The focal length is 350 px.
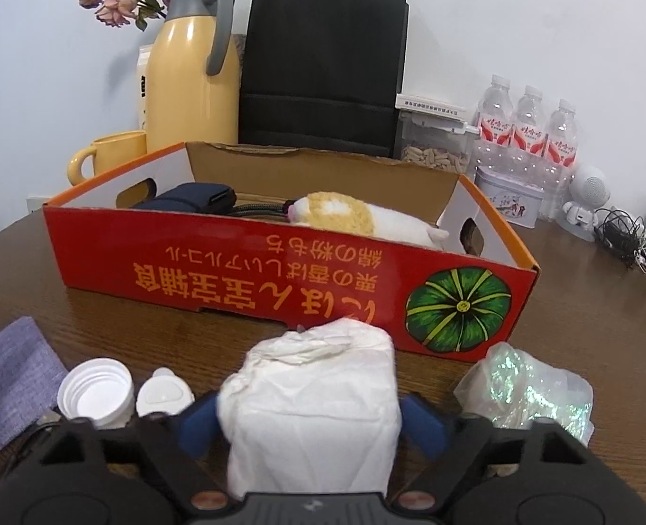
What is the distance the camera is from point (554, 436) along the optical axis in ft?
0.229

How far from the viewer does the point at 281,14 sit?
463 millimetres

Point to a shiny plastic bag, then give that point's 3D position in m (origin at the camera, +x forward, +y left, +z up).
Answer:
(528, 394), at (0.110, -0.078, -0.047)

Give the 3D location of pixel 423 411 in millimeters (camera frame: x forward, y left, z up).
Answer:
(114, -36, -52)

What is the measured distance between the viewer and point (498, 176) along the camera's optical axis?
465 mm

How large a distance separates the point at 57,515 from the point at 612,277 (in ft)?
1.859

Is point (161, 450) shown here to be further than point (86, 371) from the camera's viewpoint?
No

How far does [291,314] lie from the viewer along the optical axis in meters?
0.203

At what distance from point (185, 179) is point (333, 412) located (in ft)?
1.136

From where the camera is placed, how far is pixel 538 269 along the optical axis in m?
0.167

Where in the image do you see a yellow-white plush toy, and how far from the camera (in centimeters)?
(352,219), 24.2 centimeters

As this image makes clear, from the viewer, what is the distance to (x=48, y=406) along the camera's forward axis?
129 millimetres

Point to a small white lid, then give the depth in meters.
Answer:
(163, 394), 0.142 meters

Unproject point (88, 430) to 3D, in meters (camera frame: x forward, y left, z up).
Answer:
(0.068, 0.060, -0.041)

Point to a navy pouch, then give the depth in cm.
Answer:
[186,200], 28.3 cm

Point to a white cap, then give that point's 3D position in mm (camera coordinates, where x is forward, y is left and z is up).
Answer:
(96, 394), at (132, 107, -58)

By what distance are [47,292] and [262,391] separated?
216 mm

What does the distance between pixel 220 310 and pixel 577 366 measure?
263 mm

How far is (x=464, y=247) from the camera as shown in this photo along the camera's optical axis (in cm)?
29.0

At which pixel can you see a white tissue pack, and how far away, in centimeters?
(314, 408), 13.7 centimeters

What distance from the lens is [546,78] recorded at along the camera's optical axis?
0.471 meters

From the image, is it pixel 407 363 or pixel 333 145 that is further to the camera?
pixel 333 145
